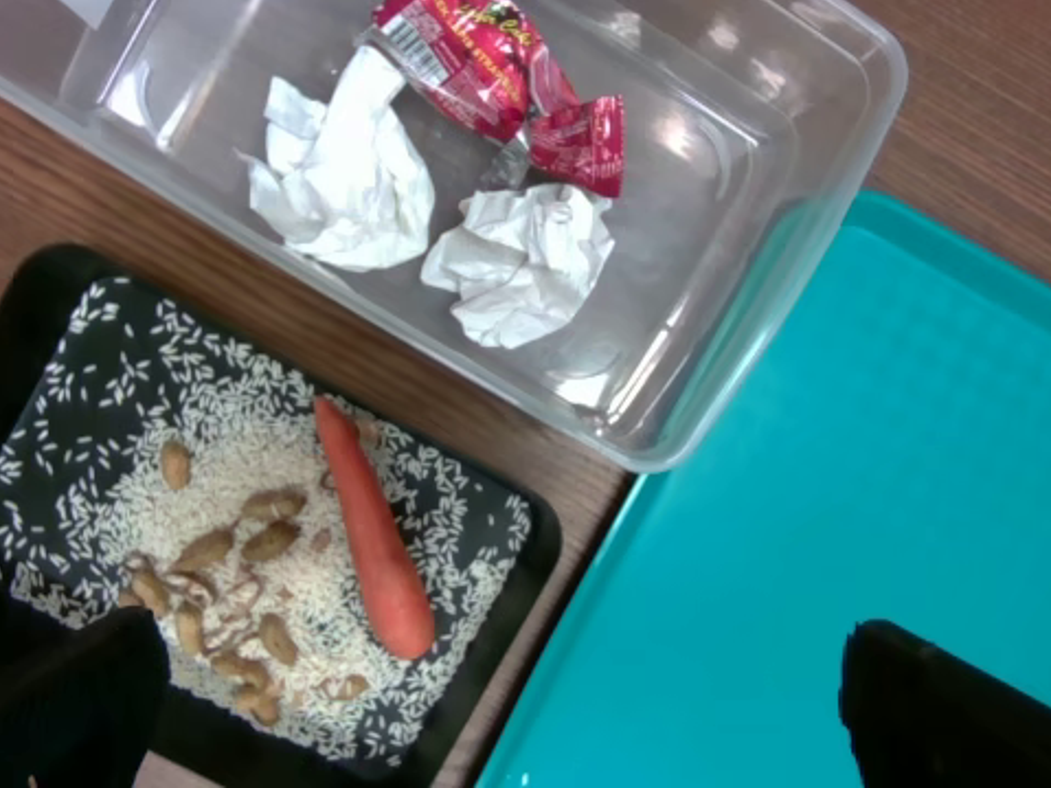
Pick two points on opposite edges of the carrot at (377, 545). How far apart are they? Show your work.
Physical size ≈ 12.6 cm
Edges: (329, 401), (414, 657)
Apparent size = sqrt((414 - 329)^2 + (657 - 401)^2) = 270 px
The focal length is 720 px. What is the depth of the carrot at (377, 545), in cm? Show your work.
Distance = focal length * physical size / apparent size = 720 * 12.6 / 270 = 33.6 cm
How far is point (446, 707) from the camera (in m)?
0.36
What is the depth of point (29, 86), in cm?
28.4
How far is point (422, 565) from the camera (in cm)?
35.6
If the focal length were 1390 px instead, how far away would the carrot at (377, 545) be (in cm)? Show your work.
Distance = focal length * physical size / apparent size = 1390 * 12.6 / 270 = 64.9 cm
